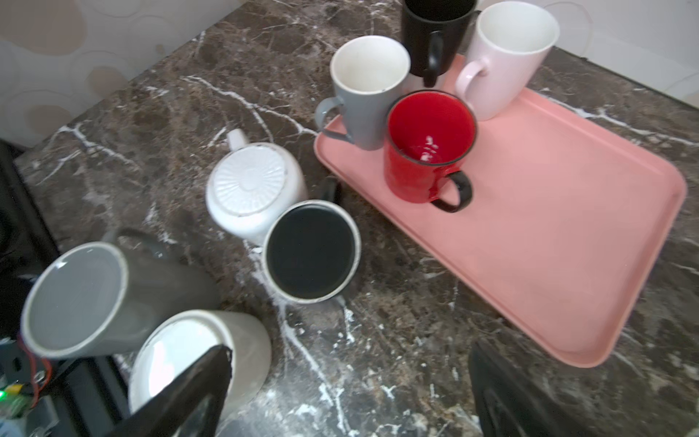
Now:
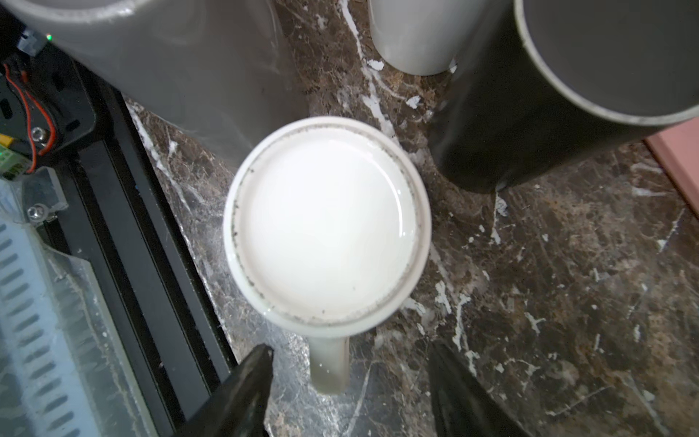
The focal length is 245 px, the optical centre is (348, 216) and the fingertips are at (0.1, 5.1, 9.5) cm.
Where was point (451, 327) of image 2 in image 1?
[335, 416]
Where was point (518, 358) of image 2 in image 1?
[385, 423]
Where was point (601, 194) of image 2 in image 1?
[407, 285]
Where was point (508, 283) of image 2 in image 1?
[365, 368]
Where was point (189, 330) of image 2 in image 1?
out of view
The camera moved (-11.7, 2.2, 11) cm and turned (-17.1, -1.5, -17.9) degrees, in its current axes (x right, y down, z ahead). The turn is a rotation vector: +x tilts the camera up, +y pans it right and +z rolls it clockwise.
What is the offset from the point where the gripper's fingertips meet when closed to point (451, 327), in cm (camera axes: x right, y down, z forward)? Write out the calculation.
Same point in image 1: (335, 416)
Lens distortion: small
With the camera's turn undone = (335, 416) rotated by (17.1, 1.5, 17.9) degrees = (302, 306)
Parallax in x = 302 − 451 = -149 px
Pixels from centre = 302 − 348 = -46 px
Depth = (focal length × move right − pixels from centre × move ahead) ÷ parallax = (245 × (-11.7) − (-46) × 11) ÷ (-149) = (-2866.5 − (-506)) ÷ (-149) = -2360.5 ÷ (-149) = 15.8 cm
Right of the camera ≈ 6.7 cm
Down from the camera ≈ 6.6 cm
Offset = (right, down, depth) − fingertips = (6.7, 6.6, 15.8) − (0.1, 5.1, 9.5) = (6.6, 1.5, 6.3) cm
Between the fingers? no
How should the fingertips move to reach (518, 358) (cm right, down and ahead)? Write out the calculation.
Same point in image 1: (385, 423)
Lens distortion: small
With the camera's turn undone = (385, 423) rotated by (17.1, 1.5, 17.9) degrees = (340, 323)
Parallax in x = 340 − 518 = -178 px
Pixels from centre = 340 − 348 = -8 px
Depth = (focal length × move right − pixels from centre × move ahead) ÷ parallax = (245 × (-11.7) − (-8) × 11) ÷ (-178) = (-2866.5 − (-88)) ÷ (-178) = -2778.5 ÷ (-178) = 15.6 cm
Right of the camera ≈ 10.9 cm
Down from the camera ≈ 8.4 cm
Offset = (right, down, depth) − fingertips = (10.9, 8.4, 15.6) − (0.1, 5.1, 9.5) = (10.8, 3.3, 6.1) cm
Between the fingers? no
